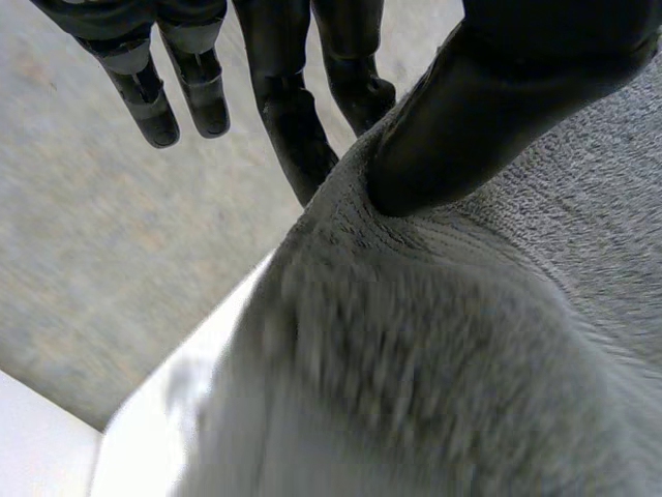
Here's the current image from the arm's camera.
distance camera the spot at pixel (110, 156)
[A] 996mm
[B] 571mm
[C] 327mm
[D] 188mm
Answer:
[B]
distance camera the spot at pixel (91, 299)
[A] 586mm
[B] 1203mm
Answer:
[A]
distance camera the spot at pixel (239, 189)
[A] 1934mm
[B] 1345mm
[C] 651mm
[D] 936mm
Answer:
[C]
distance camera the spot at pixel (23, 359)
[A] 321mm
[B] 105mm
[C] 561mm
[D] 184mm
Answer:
[C]
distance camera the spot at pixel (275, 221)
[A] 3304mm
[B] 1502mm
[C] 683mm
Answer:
[C]
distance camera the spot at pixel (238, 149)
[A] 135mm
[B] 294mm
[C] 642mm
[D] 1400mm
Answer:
[C]
